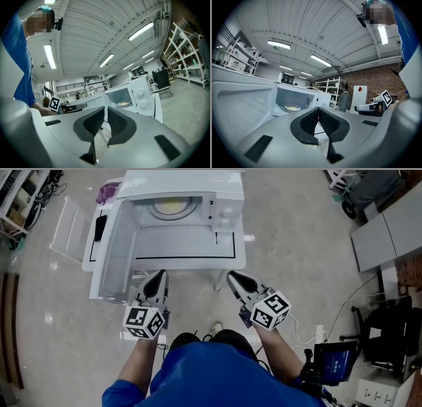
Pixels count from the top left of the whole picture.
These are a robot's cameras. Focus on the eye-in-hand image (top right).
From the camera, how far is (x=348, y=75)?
8.840 ft

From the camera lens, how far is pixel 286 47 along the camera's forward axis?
1.61 metres

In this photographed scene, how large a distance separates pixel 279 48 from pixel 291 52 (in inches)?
30.71

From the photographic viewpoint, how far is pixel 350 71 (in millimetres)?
2529

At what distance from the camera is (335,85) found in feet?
9.25

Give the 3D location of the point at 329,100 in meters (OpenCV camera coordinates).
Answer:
(0.102, 0.143, 0.402)

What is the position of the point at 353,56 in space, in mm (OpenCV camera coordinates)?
(1702, -1261, 1846)

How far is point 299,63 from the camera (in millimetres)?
3393

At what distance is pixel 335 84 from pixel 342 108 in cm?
135.0

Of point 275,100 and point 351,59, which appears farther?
point 351,59

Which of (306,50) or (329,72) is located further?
(329,72)

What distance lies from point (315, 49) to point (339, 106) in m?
2.93

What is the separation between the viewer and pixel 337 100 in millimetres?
2525

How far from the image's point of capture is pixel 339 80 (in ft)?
8.12

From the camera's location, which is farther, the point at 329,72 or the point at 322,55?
the point at 329,72

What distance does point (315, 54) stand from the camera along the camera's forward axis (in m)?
2.39

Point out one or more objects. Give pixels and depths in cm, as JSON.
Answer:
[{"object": "plate", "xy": [292, 107], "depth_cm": 39.7}]

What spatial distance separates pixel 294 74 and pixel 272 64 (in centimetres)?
234.7
